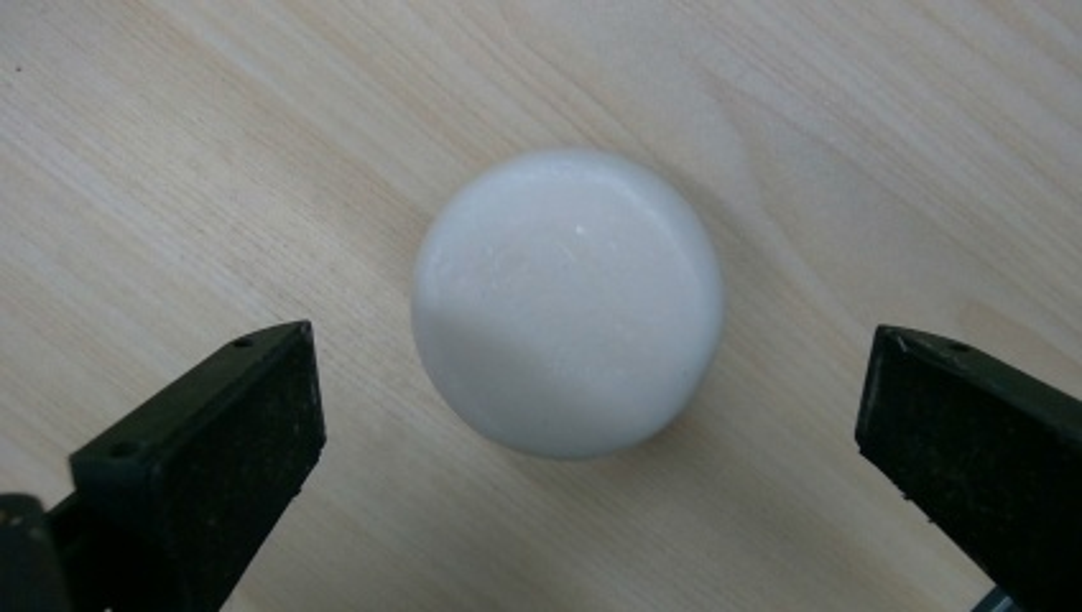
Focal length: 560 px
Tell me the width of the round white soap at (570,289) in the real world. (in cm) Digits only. 6.2
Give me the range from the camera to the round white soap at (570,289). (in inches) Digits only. 4.3
